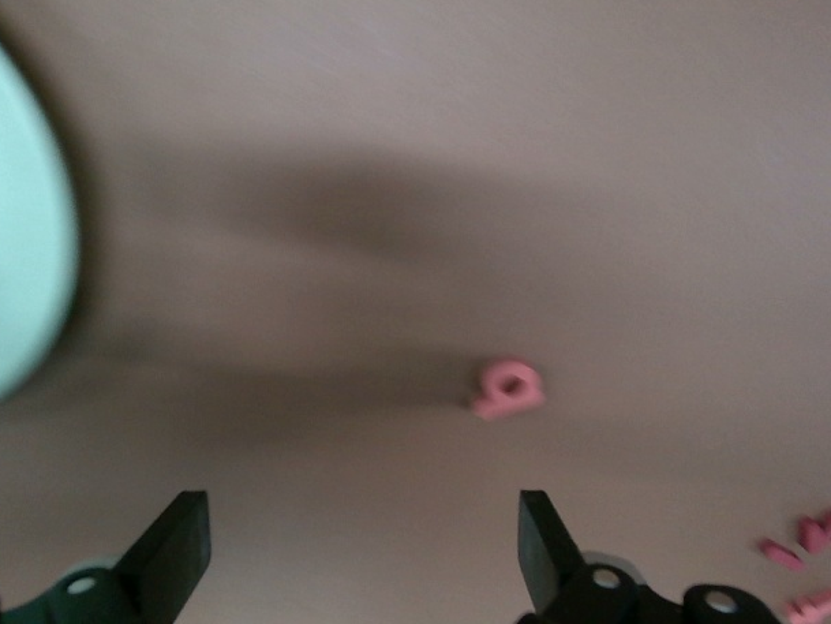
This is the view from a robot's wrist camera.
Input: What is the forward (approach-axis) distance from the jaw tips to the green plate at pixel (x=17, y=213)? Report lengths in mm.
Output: 48 millimeters
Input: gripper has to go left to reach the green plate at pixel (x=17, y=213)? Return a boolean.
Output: true
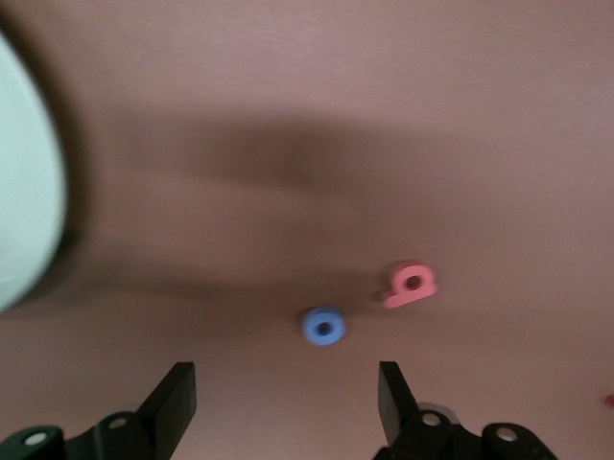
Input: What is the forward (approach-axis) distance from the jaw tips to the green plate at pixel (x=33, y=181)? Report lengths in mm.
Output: 28 millimeters
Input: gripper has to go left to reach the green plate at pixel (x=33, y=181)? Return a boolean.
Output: true
